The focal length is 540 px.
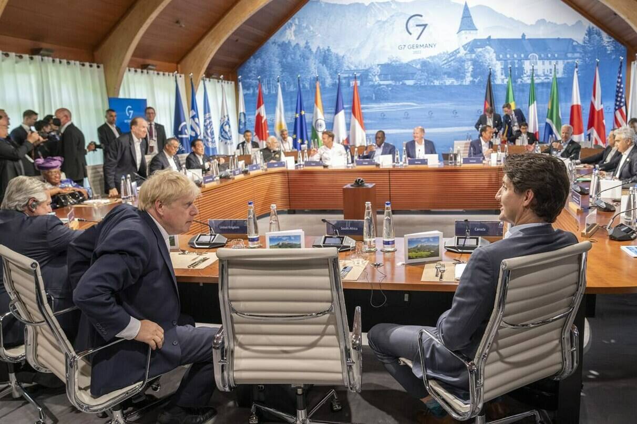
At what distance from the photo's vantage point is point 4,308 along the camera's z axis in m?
2.52

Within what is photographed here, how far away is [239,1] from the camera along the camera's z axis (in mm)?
9977

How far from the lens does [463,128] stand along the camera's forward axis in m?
11.3

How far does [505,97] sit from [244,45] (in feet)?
18.5

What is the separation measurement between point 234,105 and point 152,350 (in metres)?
11.1

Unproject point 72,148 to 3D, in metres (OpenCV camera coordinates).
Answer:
(-3.12, -0.81, 6.82)

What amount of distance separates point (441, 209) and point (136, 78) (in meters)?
5.86

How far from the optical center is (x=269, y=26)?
11703mm

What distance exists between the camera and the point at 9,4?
6.48m

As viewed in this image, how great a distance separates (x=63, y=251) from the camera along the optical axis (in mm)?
2537

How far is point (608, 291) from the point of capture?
2119mm

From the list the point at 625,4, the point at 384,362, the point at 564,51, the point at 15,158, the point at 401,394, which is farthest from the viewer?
the point at 564,51

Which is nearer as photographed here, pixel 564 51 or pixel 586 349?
pixel 586 349

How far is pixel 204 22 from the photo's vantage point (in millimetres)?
10008

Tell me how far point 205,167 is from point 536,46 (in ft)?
24.8

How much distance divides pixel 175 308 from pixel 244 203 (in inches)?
184

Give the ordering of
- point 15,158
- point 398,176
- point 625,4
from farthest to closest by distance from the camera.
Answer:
point 625,4 → point 398,176 → point 15,158

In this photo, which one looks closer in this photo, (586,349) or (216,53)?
(586,349)

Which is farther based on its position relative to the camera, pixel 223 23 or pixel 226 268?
pixel 223 23

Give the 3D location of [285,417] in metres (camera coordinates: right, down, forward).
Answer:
(-0.14, 0.85, 2.23)

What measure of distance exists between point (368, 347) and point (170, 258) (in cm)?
159

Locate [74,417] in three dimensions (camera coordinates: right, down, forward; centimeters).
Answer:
(-113, 95, 249)

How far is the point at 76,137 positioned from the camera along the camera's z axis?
22.5ft
